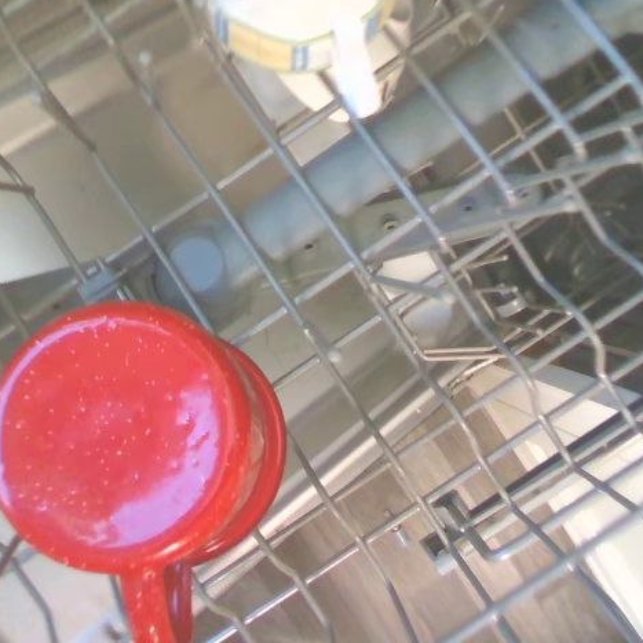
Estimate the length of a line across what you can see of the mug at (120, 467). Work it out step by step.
Real size ≈ 7.8 cm
Opposite edges: (63, 564), (203, 328)
Size in the image = √((203 − 63)² + (564 − 328)²) = 274 px
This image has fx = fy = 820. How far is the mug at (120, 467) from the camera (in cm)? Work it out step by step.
Distance = focal length × real size / size in the image = 820 × 7.8 / 274 = 23.3 cm
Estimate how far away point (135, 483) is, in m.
0.238
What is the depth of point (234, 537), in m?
0.285
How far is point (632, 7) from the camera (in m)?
0.320
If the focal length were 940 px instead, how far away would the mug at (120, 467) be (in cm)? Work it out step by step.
Distance = focal length × real size / size in the image = 940 × 7.8 / 274 = 26.8 cm
